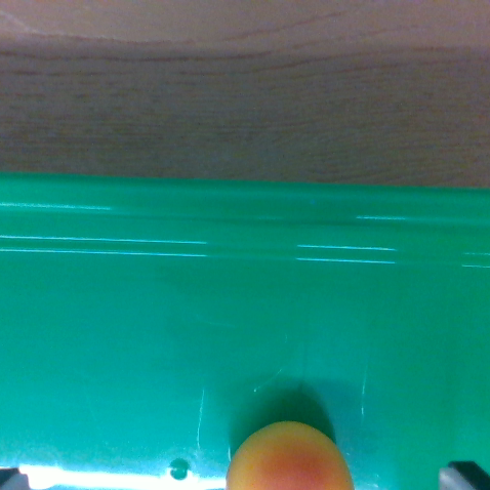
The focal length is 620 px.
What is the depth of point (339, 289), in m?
0.328
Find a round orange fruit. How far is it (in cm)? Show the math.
Position in the image: (288, 456)
Endpoints: (234, 456), (342, 456)
Span in the image = 342 - 234 = 108 px
Physical span ≈ 5.2 cm
Depth = focal length * physical span / span in the image = 620 * 5.2 / 108 = 29.9 cm
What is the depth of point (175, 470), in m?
0.336
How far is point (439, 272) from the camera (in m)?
0.327
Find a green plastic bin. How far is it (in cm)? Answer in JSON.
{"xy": [108, 328], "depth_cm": 33.1}
